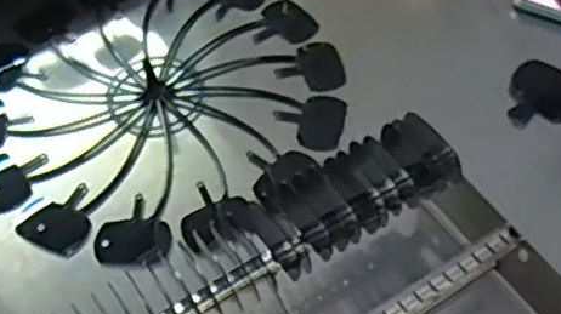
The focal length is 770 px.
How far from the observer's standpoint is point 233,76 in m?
0.692

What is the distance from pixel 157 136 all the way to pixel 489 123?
0.983 ft

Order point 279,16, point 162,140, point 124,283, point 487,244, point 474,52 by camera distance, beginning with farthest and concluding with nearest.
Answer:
point 279,16 → point 474,52 → point 162,140 → point 124,283 → point 487,244

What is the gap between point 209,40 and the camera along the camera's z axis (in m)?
0.720

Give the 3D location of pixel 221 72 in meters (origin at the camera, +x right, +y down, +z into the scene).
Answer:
(-0.054, -0.077, 0.697)

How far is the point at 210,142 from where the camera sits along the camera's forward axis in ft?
2.123

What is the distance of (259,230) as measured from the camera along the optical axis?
2.015 feet

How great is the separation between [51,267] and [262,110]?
217 mm

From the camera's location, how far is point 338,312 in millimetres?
629

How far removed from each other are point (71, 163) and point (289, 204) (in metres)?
0.186

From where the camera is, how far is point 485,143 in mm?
698

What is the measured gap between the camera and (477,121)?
703 mm

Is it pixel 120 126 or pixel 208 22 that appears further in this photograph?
pixel 208 22

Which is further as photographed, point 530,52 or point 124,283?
point 530,52

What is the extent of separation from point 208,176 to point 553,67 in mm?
318

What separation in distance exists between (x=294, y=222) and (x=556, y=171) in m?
0.239

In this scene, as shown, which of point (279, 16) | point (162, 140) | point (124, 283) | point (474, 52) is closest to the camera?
point (124, 283)

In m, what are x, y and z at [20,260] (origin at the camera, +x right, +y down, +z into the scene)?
(-0.198, 0.078, 0.586)

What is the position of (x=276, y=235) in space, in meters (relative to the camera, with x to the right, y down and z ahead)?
(-0.004, 0.062, 0.616)

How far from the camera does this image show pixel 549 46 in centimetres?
70.5

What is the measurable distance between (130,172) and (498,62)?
1.145 ft

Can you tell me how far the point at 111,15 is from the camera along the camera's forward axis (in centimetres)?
75.3
